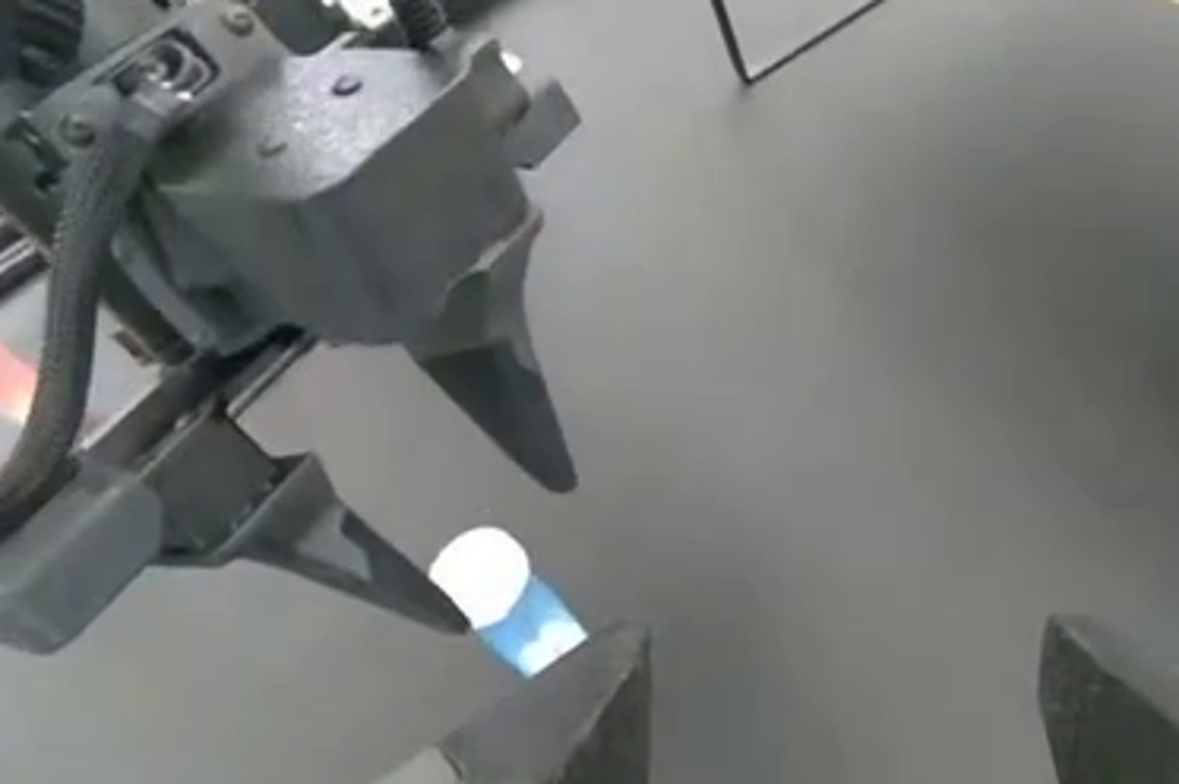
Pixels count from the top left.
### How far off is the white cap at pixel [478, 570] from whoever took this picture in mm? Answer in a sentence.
The white cap at pixel [478, 570] lies at roughly 284 mm from the camera.

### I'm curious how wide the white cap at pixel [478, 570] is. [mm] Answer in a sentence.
Measured across, the white cap at pixel [478, 570] comes to 23 mm.

